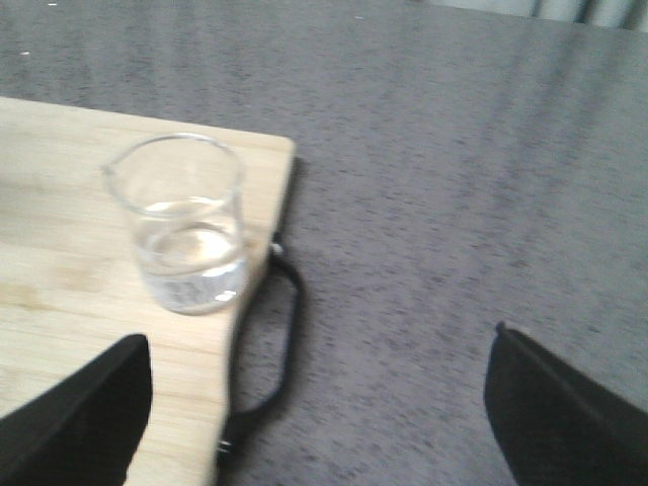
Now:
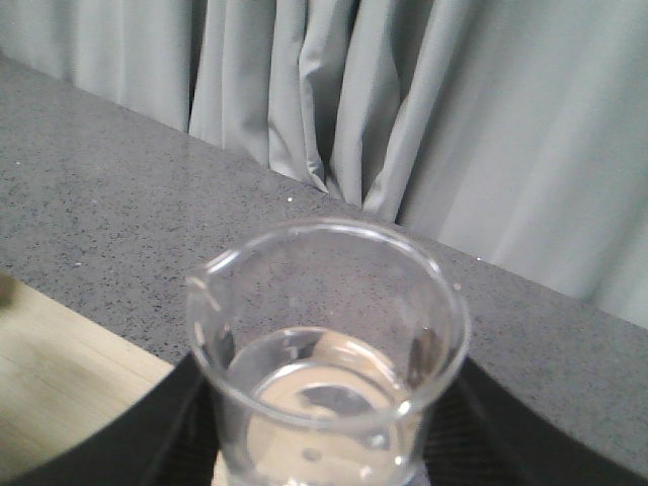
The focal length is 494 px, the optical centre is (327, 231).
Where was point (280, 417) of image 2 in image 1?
moved
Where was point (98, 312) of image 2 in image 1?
out of view
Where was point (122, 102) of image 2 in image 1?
out of view
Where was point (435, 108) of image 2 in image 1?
out of view
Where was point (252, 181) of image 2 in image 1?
out of view
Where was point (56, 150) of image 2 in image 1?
out of view
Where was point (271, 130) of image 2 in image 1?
out of view
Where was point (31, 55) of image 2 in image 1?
out of view
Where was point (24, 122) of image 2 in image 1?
out of view
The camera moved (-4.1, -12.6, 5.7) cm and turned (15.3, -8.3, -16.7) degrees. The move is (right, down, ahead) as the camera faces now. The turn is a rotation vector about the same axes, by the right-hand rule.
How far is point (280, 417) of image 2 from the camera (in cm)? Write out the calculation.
Match in image 1: it moved, so can't triangulate
Depth by eye ≈ 7.5 cm
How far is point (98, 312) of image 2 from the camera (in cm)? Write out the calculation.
Match in image 1: out of view, so can't triangulate
Depth by eye ≈ 34.7 cm
